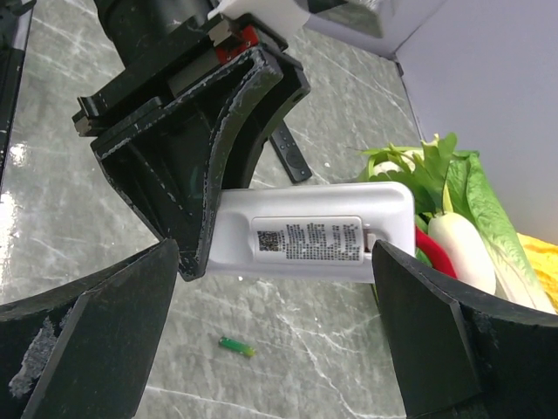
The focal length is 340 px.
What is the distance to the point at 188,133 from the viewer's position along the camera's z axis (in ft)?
0.536

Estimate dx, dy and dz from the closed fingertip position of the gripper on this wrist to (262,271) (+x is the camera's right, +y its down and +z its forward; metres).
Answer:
(-0.007, 0.015, 0.033)

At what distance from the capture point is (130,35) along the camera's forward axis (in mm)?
160

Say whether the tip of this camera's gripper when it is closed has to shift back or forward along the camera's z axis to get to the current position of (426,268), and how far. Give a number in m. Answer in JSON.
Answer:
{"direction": "back", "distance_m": 0.041}

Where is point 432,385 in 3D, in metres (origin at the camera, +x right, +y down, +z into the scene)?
(0.038, 0.046, 0.088)

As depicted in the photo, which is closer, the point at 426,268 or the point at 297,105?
the point at 426,268

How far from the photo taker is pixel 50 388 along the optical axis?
0.234 feet

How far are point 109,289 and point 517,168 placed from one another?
0.699 m

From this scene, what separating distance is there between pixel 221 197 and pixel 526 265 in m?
0.451

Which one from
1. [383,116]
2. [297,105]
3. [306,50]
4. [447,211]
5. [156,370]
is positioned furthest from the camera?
[383,116]

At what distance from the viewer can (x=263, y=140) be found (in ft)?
0.649

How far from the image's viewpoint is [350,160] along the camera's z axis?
624mm

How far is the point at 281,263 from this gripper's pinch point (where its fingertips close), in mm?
28

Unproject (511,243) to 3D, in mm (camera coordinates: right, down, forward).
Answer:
(305, 48, 458)

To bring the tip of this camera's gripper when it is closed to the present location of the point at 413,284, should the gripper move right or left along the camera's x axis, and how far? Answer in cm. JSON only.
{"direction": "right", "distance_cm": 4.3}

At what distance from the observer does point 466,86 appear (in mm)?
701

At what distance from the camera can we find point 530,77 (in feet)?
1.961

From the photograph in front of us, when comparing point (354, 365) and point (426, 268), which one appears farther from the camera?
point (354, 365)

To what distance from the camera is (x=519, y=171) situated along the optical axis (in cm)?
60.7

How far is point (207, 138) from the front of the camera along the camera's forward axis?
161 millimetres

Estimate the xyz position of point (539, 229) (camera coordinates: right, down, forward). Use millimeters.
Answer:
(429, 36, 573)

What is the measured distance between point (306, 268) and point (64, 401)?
0.113 m

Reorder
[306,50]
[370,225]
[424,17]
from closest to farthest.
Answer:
[370,225] → [306,50] → [424,17]

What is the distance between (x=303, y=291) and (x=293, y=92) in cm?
34.6

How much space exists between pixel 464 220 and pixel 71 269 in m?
0.454

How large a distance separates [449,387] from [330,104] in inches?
24.66

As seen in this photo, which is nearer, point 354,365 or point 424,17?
point 354,365
